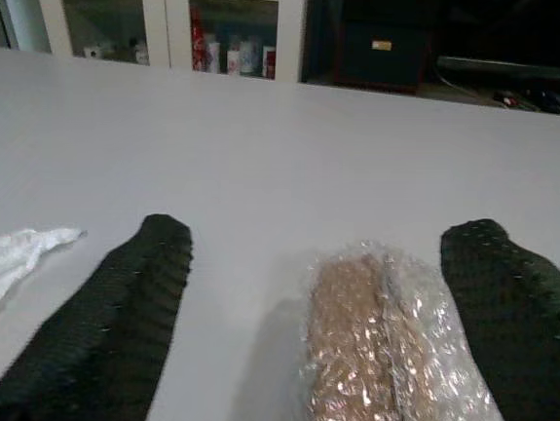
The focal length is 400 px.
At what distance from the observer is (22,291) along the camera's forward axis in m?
0.200

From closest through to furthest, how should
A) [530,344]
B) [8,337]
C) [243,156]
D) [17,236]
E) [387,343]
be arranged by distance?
1. [530,344]
2. [387,343]
3. [8,337]
4. [17,236]
5. [243,156]

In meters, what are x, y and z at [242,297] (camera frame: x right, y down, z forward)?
(-0.019, 0.045, 0.205)

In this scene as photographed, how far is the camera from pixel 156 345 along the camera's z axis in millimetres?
75

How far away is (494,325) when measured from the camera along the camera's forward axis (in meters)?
0.075

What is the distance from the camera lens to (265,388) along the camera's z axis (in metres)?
0.161

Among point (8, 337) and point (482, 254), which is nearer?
point (482, 254)

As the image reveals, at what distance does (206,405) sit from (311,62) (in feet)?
3.388

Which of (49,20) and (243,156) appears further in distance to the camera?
(49,20)

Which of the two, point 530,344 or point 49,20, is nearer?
point 530,344

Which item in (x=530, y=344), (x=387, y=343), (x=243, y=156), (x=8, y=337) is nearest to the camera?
(x=530, y=344)

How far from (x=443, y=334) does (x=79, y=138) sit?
14.19 inches

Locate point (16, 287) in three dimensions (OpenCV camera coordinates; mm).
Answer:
(-134, 39, 202)

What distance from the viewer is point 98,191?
29.0 cm

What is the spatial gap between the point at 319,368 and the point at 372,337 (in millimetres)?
21

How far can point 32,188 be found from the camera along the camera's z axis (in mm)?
286

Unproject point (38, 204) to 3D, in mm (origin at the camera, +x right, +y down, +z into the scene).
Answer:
(-163, -4, 269)

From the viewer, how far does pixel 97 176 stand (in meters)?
0.310

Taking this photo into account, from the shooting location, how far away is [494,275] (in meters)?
0.076

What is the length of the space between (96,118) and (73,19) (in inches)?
32.27

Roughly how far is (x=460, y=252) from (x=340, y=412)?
0.191 feet

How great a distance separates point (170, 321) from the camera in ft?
0.274

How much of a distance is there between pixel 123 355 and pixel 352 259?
115 millimetres
